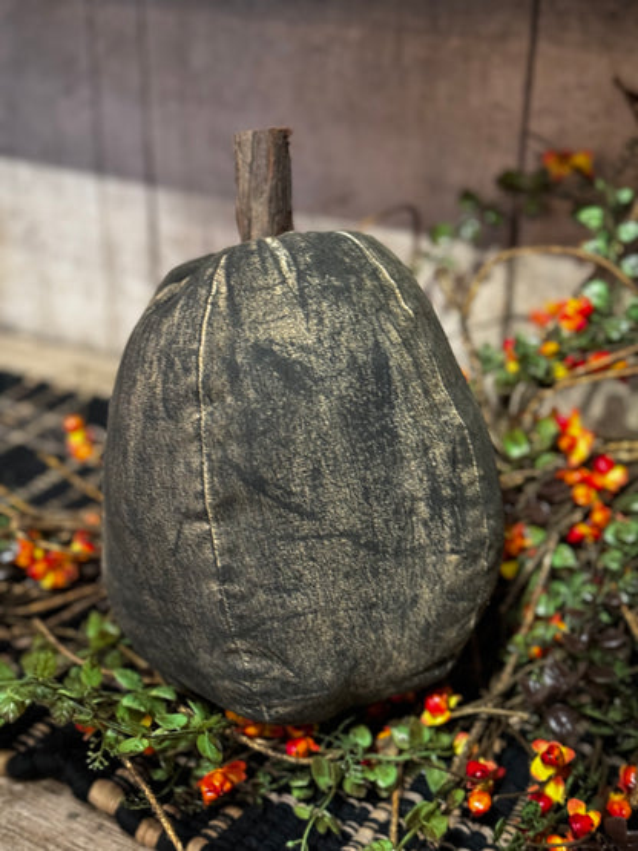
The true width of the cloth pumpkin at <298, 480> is 0.152 m.
